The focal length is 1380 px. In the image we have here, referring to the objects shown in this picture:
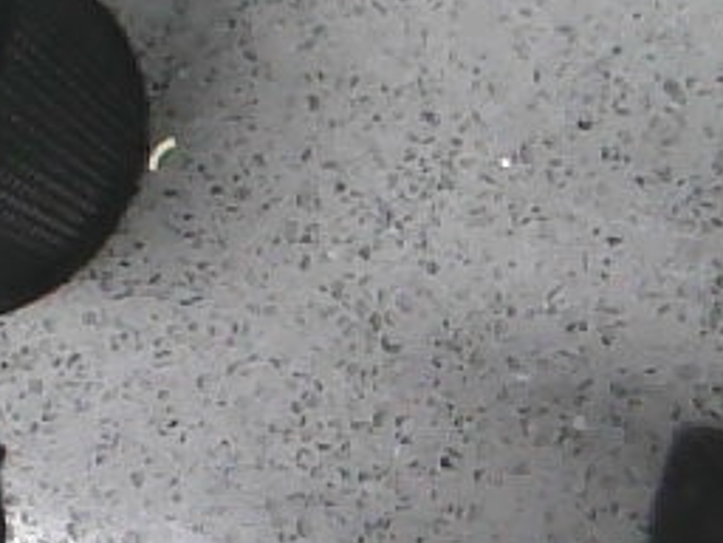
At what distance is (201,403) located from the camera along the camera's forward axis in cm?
28.1

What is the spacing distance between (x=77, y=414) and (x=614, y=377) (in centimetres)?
10.8

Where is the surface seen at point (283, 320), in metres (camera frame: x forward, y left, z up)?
(0.282, 0.016, -0.010)

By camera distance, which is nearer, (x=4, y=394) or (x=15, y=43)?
(x=15, y=43)

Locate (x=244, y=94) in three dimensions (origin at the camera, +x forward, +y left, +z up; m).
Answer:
(0.290, 0.025, 0.037)

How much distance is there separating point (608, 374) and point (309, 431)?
0.060 meters

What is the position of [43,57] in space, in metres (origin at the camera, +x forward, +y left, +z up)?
(0.222, 0.052, 0.035)

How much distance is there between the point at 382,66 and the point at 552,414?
79 millimetres

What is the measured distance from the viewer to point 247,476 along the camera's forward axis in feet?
0.914

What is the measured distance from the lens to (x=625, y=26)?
28.5 centimetres

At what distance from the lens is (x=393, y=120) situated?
286 mm

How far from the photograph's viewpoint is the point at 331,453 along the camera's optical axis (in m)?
0.278

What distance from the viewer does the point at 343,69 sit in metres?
0.289

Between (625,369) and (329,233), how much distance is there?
0.065m

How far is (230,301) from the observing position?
28.4 centimetres

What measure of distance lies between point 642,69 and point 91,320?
12.5 cm

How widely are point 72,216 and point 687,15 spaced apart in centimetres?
13.2

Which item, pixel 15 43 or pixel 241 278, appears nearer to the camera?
pixel 15 43

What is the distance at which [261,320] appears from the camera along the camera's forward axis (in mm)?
283

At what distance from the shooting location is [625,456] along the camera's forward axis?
27.3cm
